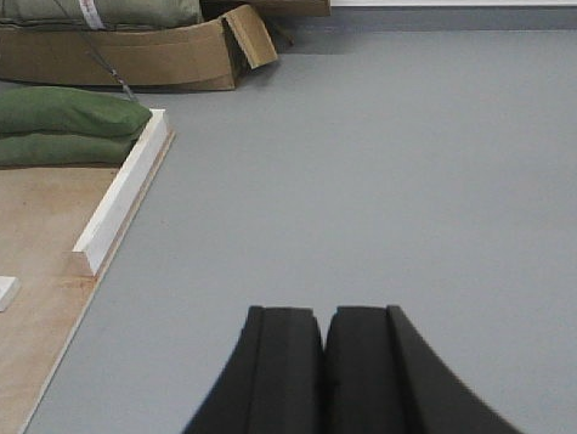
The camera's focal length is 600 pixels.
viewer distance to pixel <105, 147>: 175.4 cm
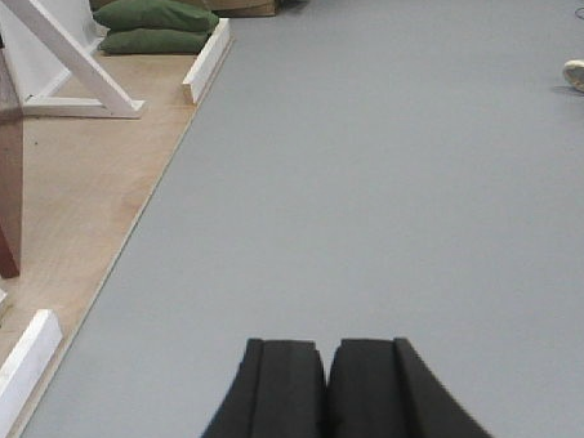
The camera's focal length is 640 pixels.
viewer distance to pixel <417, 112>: 215.1 cm
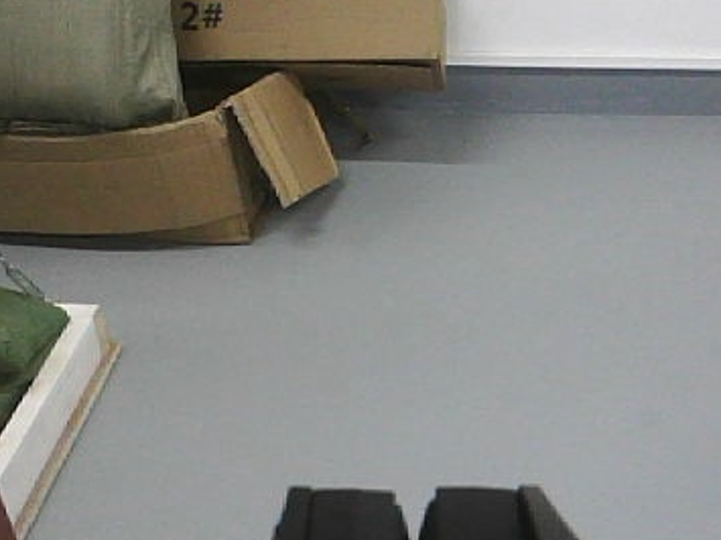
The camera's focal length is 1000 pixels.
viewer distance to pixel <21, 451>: 133.0 cm
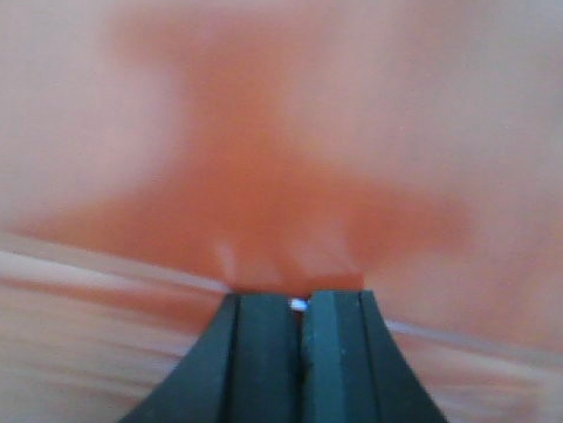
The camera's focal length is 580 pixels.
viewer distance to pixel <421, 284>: 11.8 cm
